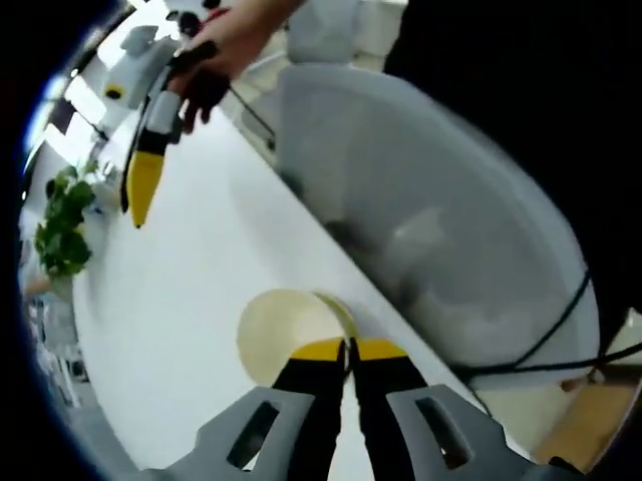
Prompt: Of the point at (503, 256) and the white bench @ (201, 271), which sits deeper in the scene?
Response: The white bench @ (201, 271)

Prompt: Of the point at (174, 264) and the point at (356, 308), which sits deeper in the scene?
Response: The point at (174, 264)

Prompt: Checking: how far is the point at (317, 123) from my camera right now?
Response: Approximately 0.205 m

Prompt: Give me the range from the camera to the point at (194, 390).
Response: Approximately 0.213 m

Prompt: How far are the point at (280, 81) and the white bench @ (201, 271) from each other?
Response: Approximately 0.280 m

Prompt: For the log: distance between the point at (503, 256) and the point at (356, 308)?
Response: Approximately 0.161 m

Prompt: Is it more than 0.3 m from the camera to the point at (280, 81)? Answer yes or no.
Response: No

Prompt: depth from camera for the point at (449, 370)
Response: Approximately 0.204 m

